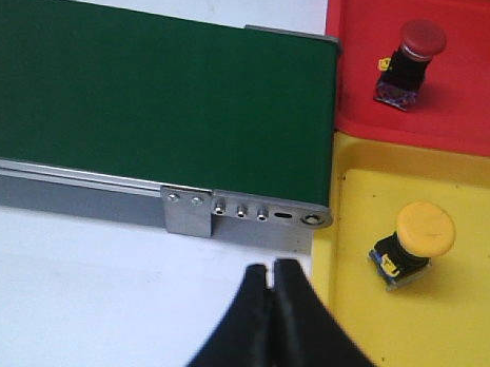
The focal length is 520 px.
<question>Suppose you stand behind the camera facing the same way. Which shoulder, right or left, is the red button at x=423, y=36 closer to?</question>
<answer>Right</answer>
<question>If you scatter-plot the objects' pixel coordinates on matplotlib's default y-up axes without inverting them, which of the yellow button at x=425, y=228 or the red button at x=423, y=36 is plotted higher?</question>
<answer>The yellow button</answer>
<question>Would cropping away the right half of the photo leave the yellow button at x=425, y=228 in it?</question>
<answer>No</answer>
